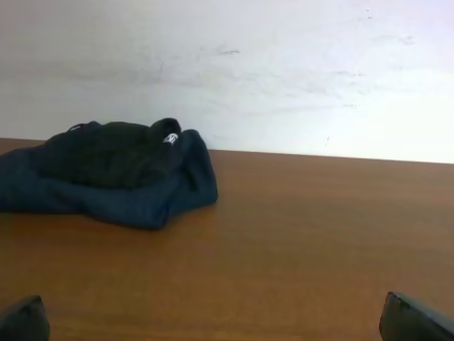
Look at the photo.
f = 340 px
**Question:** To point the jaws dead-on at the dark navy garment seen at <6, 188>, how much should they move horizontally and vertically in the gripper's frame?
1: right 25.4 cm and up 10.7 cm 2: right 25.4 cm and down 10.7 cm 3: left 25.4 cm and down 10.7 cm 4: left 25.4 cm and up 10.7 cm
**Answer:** 3: left 25.4 cm and down 10.7 cm

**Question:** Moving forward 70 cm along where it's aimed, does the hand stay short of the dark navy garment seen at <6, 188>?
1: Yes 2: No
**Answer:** 2: No

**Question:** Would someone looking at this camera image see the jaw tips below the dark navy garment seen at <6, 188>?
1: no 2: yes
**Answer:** 2: yes

